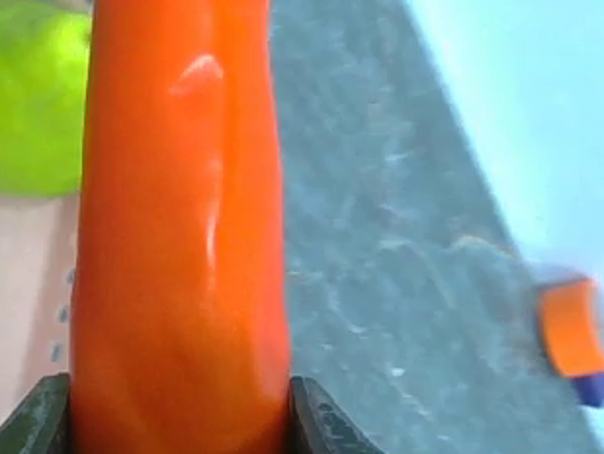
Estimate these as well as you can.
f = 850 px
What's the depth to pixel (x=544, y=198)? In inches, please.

approximately 23.5 inches

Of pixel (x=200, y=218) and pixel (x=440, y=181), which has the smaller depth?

pixel (x=200, y=218)

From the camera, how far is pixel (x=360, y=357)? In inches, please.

approximately 18.1 inches

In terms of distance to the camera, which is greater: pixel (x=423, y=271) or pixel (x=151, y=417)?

pixel (x=423, y=271)

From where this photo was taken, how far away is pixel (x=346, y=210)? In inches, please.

approximately 18.6 inches

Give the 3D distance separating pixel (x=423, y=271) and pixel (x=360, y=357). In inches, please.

approximately 3.1 inches

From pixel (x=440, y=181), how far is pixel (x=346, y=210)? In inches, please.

approximately 3.6 inches

